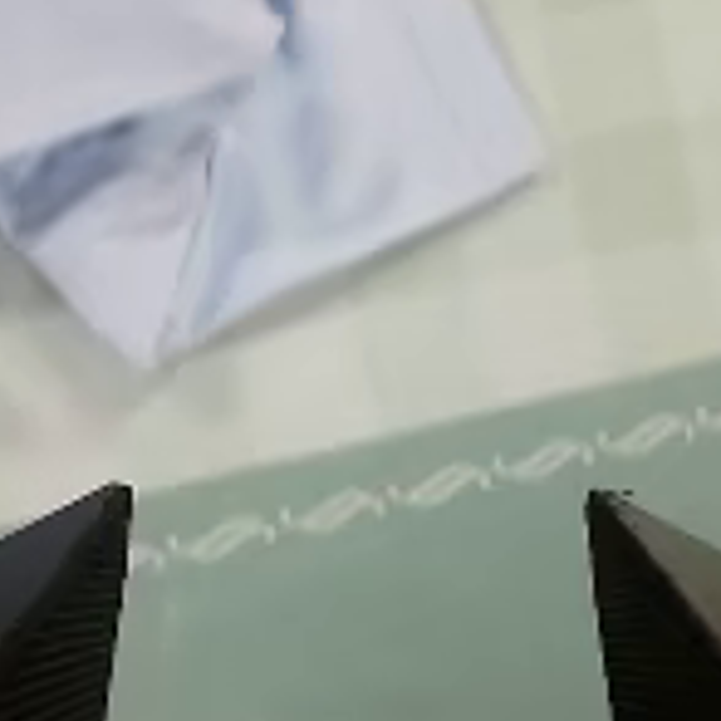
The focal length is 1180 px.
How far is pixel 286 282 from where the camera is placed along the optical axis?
37.0 cm

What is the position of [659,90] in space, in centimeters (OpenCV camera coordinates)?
(9.9, -9.0, 38.8)

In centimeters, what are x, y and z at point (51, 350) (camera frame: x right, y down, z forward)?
(-9.4, -0.3, 36.1)

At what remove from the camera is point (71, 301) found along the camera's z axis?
1.187 feet

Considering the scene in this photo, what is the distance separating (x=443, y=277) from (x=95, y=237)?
11.0cm

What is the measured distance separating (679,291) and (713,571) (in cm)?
30.4

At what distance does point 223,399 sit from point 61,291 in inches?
2.34

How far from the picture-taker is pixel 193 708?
362mm

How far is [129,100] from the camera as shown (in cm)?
36.5

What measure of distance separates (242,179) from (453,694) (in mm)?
175

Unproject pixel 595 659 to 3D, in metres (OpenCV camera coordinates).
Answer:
(0.075, 0.096, 0.376)

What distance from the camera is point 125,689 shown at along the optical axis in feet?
1.177

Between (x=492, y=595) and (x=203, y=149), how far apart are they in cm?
16.8

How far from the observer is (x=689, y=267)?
388 mm

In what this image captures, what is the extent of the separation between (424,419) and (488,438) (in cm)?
2.2

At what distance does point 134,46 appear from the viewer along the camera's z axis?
0.366m

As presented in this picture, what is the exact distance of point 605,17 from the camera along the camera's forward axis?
0.386 meters

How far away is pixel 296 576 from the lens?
1.208 ft
